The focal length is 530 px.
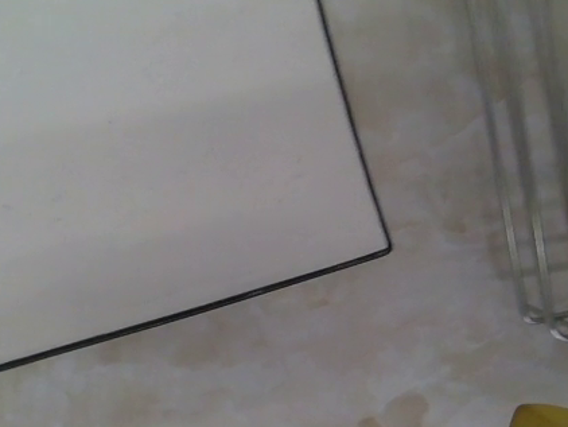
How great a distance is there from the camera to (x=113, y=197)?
25.8 cm

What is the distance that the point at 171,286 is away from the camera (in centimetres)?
26.2

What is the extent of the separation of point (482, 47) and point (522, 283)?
13.2cm

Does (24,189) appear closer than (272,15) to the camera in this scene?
Yes

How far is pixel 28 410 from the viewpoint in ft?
0.80

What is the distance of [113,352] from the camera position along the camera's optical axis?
0.25 metres

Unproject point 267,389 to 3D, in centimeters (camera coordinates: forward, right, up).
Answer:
(26.9, -0.9, -9.1)

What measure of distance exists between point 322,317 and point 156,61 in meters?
0.16

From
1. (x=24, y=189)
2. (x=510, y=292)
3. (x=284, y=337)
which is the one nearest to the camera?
(x=24, y=189)

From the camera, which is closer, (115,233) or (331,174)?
(115,233)

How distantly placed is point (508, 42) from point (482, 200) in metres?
0.09

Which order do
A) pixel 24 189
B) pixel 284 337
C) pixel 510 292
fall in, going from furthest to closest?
pixel 510 292 → pixel 284 337 → pixel 24 189

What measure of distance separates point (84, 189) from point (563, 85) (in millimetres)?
208

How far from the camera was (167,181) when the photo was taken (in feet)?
0.87

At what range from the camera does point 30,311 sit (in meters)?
0.25

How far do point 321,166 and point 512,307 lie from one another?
5.22 inches

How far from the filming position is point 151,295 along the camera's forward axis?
259 mm

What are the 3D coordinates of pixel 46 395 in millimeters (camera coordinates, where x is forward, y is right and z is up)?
(246, -116, -89)

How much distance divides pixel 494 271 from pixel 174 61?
0.673 feet

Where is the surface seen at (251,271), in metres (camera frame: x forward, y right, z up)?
(0.271, -0.017, -0.030)

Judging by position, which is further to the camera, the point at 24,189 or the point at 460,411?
the point at 460,411

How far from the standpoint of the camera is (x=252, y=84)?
0.28 metres

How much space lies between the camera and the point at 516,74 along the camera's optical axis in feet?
1.01
